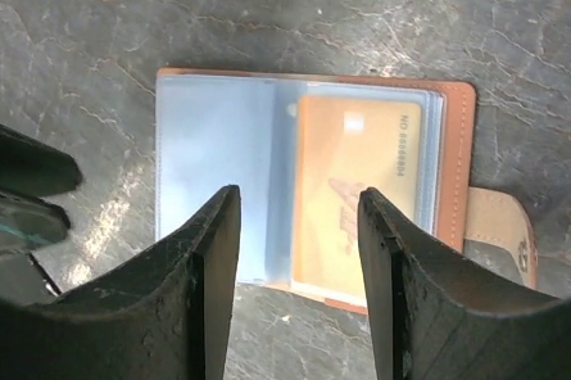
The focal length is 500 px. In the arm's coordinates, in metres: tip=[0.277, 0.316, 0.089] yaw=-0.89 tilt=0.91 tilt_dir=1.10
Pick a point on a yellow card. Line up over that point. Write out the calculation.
Yellow card: pixel (359, 144)
Spot straight below the gripper: (374, 168)
Error right in the picture ~ -0.007 m
Error up in the picture ~ 0.011 m
Picture right, in the arm's axes = (cos(yaw), sin(yaw)) = (cos(-0.89), sin(-0.89)) = (0.629, -0.777)
Picture up, in the arm's axes = (-sin(yaw), cos(yaw)) = (0.777, 0.629)
Move = error right * picture right + error up * picture up = -0.007 * (0.629, -0.777) + 0.011 * (0.777, 0.629) = (0.004, 0.012) m
Goal = tip + move = (0.277, 0.316) + (0.004, 0.012) = (0.281, 0.328) m
Distance to move = sqrt(0.004**2 + 0.012**2) = 0.013 m
Lined up already (within 0.02 m)? 0.013 < 0.02, so yes
